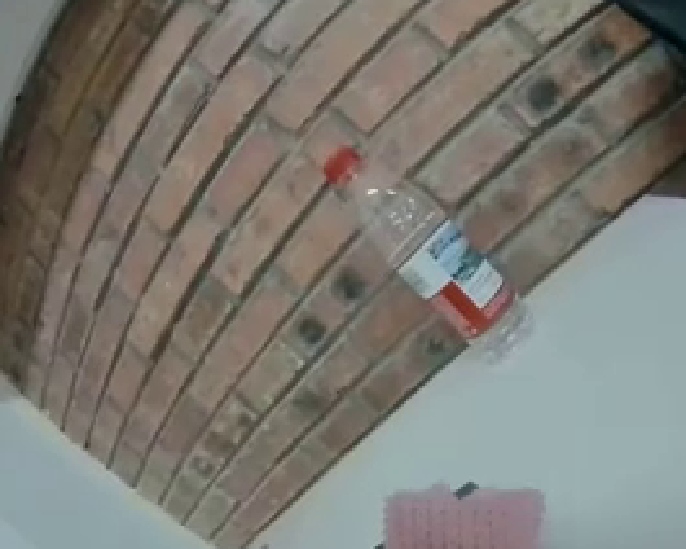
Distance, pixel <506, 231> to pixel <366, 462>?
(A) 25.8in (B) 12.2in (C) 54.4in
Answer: (B)
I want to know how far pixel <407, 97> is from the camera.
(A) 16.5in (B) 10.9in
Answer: (A)
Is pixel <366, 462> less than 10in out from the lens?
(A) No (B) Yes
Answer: (A)
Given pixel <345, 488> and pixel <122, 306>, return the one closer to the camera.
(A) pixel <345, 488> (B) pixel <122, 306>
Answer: (A)
